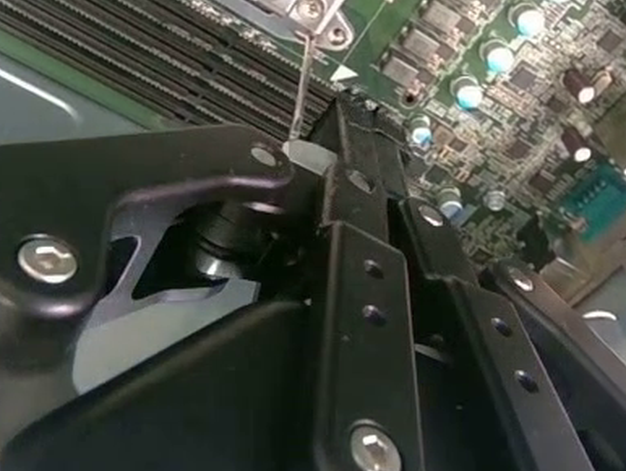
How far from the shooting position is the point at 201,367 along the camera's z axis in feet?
0.240

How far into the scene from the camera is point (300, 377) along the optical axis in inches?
2.98

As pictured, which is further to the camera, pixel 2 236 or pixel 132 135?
pixel 132 135

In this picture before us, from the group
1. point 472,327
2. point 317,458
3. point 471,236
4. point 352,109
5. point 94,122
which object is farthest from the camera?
point 471,236

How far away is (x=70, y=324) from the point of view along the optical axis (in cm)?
6.8

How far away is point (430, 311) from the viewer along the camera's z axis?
0.338ft

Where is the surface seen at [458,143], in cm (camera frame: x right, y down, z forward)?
(5.0, -3.1, 21.8)

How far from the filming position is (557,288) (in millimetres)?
224

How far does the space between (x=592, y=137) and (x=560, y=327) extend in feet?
0.424

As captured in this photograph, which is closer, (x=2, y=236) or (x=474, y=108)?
(x=2, y=236)

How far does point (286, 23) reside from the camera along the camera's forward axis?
0.192 metres

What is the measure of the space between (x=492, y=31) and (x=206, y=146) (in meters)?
0.127

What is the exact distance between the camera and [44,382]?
0.229 feet

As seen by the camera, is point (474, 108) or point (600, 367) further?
point (474, 108)

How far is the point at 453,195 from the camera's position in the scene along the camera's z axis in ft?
0.749

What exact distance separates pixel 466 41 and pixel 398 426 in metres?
0.155

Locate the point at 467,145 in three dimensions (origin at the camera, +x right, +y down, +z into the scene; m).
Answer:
(0.053, -0.031, 0.219)

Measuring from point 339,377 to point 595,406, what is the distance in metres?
0.050

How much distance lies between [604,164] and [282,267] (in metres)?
0.155

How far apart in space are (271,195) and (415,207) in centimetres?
3.3

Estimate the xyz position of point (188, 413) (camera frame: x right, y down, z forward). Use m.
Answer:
(-0.013, 0.018, 0.067)

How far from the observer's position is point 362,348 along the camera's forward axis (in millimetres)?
77

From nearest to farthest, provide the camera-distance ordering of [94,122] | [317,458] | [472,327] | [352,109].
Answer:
[317,458], [472,327], [352,109], [94,122]
